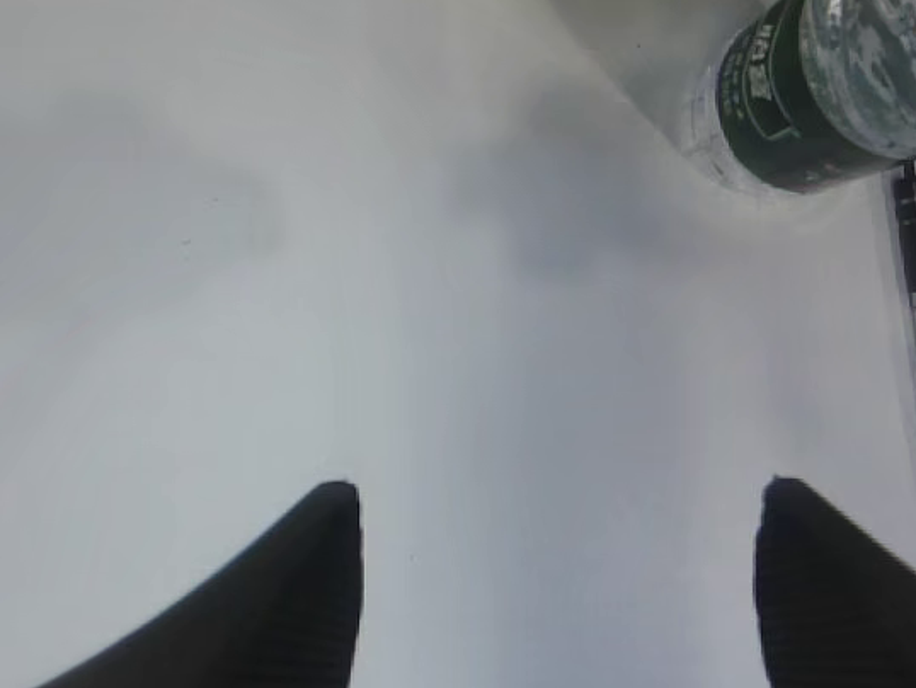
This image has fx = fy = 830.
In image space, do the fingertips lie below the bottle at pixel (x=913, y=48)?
yes

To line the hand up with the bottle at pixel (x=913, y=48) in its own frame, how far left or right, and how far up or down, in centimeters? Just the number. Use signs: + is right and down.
[7, -6]

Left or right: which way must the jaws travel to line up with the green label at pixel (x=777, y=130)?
right

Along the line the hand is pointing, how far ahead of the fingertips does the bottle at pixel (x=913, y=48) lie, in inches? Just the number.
3

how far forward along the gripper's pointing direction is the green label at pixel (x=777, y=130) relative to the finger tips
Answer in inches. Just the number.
5

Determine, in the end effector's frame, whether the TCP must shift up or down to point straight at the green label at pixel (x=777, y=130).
up

